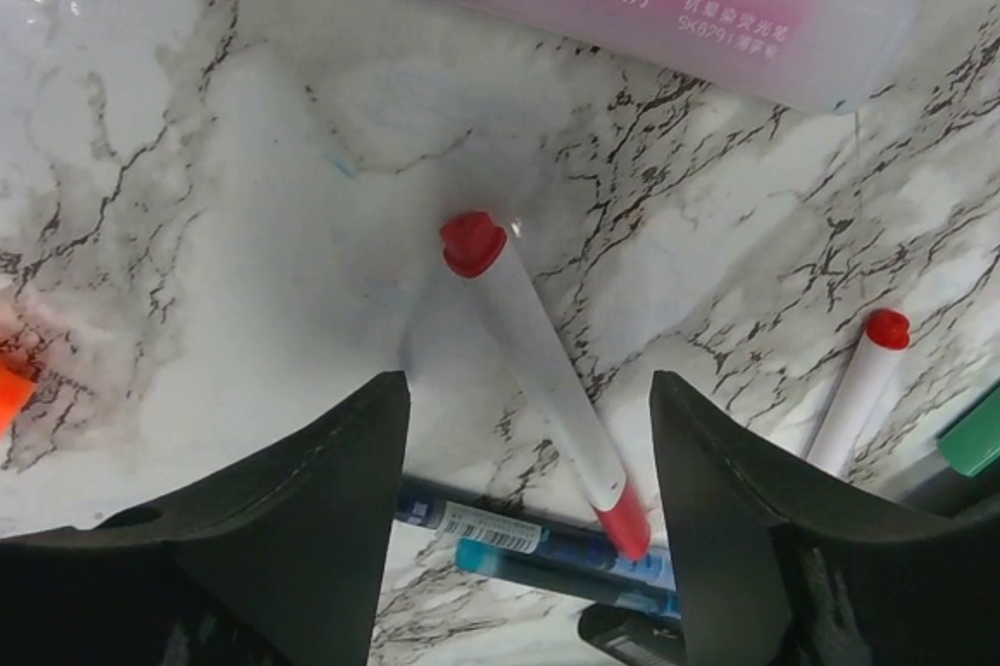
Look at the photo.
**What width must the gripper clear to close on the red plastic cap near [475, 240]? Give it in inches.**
~0.4in

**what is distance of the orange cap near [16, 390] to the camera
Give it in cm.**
~13.5cm

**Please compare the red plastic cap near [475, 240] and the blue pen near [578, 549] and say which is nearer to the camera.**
the red plastic cap

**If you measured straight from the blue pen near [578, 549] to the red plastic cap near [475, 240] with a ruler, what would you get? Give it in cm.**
~11.3cm

